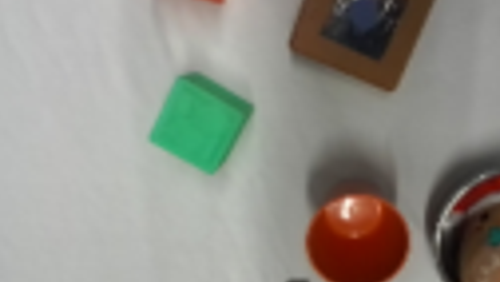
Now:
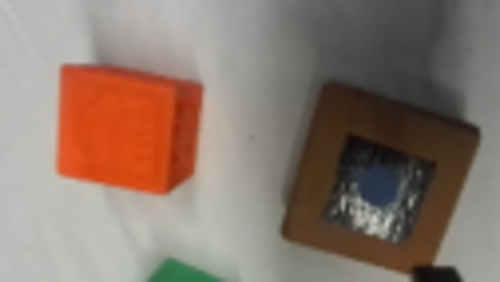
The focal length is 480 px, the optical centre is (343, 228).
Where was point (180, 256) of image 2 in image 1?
[206, 71]
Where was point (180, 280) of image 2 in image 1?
[207, 83]
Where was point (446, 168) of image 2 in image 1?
[414, 2]
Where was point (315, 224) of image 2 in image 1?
[315, 39]
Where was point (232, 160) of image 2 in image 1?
out of view
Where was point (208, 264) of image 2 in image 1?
[227, 80]
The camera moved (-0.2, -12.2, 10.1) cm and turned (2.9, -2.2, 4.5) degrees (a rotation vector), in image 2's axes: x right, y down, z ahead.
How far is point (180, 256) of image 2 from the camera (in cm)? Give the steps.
Match in image 1: (206, 71)
Lens distortion: small
With the camera's turn undone = (206, 71) rotated by (-2.9, 2.2, -4.5) degrees = (217, 109)
Shift in y = 109 − 256 = -147 px
Pixels from centre = 109 − 228 = -119 px
Depth = (focal length × move down − pixels from centre × move ahead) / shift = (480 × (-12.2) − (-119) × 10.1) / (-147) = (-5856 − (-1201.9)) / (-147) = -4654.1 / (-147) = 31.7 cm
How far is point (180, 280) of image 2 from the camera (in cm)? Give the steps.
Match in image 1: (207, 83)
Lens distortion: small
With the camera's turn undone = (207, 83) rotated by (-2.9, 2.2, -4.5) degrees = (219, 121)
Shift in y = 121 − 280 = -159 px
Pixels from centre = 121 − 228 = -107 px
Depth = (focal length × move down − pixels from centre × move ahead) / shift = (480 × (-12.2) − (-107) × 10.1) / (-159) = (-5856 − (-1080.7)) / (-159) = -4775.3 / (-159) = 30.0 cm
